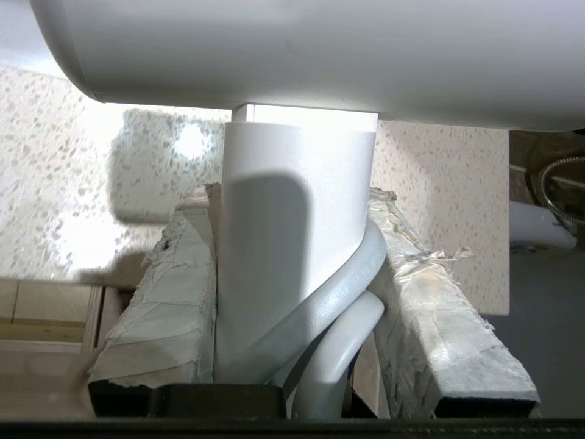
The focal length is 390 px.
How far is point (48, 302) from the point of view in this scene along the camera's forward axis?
716 millimetres

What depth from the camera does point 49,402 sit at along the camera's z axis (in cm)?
68.2

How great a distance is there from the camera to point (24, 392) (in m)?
0.666

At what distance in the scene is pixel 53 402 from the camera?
68.5 centimetres

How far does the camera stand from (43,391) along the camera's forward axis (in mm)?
679
